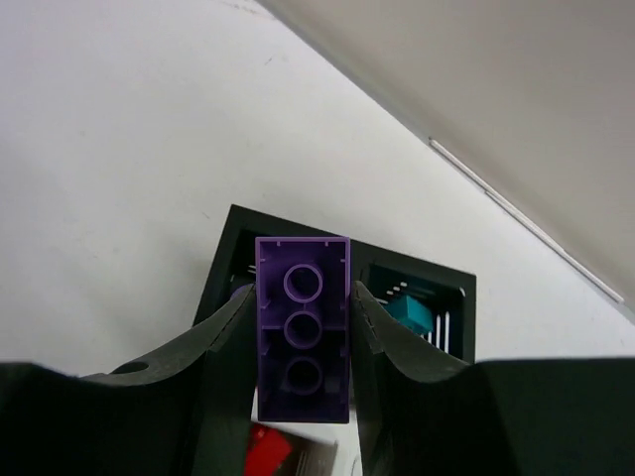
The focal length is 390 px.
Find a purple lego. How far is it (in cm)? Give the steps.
Position in the image: (303, 273)
Edge pixels: (303, 238), (303, 420)
Span in the image = 420 - 238 = 182 px
Actual span: about 6.0 cm
Depth = focal length * actual span / span in the image = 390 * 6.0 / 182 = 12.9 cm
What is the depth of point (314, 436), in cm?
22.4
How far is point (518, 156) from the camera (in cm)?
47.8
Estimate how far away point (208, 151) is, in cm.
42.3
